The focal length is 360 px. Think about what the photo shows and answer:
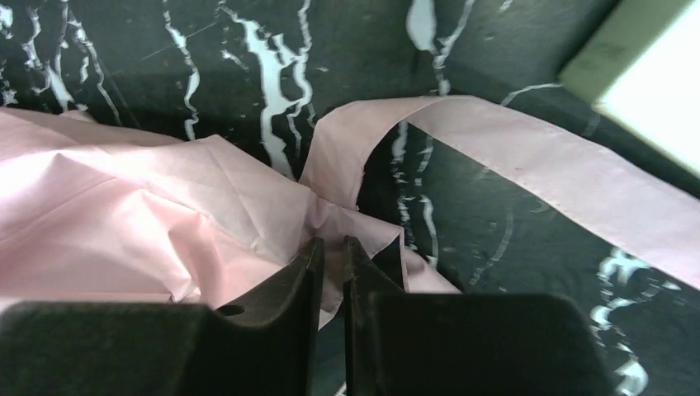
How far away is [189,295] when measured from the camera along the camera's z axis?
0.509ft

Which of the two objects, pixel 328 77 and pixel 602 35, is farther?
pixel 328 77

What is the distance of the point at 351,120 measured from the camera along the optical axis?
0.133m

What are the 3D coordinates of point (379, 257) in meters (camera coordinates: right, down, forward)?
(0.012, 0.024, 0.152)

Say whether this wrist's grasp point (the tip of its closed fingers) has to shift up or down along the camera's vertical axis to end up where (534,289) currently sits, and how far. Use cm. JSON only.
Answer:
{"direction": "down", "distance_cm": 2.2}

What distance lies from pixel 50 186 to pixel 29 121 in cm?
2.8

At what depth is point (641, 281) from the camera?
0.484 ft

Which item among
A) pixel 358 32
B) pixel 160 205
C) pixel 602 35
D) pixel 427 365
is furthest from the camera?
pixel 160 205

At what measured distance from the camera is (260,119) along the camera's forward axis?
146 mm

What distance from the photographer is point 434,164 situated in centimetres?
14.1

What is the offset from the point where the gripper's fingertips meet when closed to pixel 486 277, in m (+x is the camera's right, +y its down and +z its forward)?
(0.069, 0.017, 0.012)

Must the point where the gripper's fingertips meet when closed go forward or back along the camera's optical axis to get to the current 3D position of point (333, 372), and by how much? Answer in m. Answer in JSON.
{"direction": "forward", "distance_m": 0.064}

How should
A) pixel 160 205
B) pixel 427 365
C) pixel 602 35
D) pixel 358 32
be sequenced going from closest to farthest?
1. pixel 427 365
2. pixel 602 35
3. pixel 358 32
4. pixel 160 205

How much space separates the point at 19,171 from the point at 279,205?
0.100 metres

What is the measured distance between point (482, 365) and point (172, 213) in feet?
0.481

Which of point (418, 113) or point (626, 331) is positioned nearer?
point (418, 113)

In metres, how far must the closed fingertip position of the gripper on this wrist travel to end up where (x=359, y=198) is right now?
0.023

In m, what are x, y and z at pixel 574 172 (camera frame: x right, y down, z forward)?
(0.082, -0.011, 0.130)

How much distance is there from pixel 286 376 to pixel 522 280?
128 mm

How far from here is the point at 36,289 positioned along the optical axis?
0.153m

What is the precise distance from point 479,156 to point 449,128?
0.64 inches

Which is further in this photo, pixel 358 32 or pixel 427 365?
pixel 358 32

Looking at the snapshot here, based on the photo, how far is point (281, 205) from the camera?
143 mm

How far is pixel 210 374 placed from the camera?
0.039 metres

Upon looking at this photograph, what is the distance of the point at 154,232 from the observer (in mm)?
150

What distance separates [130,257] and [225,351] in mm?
137

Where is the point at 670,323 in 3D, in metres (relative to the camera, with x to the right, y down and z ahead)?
(0.139, 0.053, 0.154)
